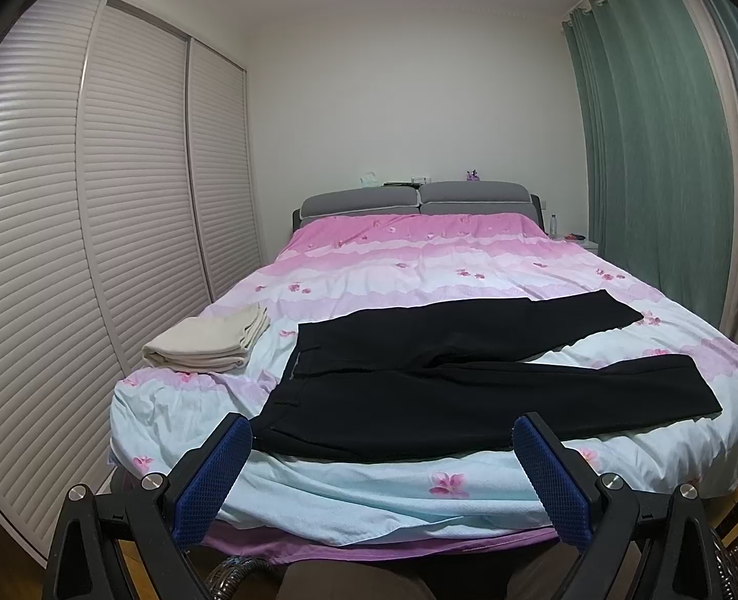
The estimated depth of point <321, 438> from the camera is 0.41 m.
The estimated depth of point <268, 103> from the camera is 2.31 m.
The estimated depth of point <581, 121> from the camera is 1.97 m.
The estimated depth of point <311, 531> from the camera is 0.29 m.
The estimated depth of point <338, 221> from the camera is 1.95 m.
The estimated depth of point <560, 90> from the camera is 1.92 m.
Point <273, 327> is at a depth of 0.84 m.
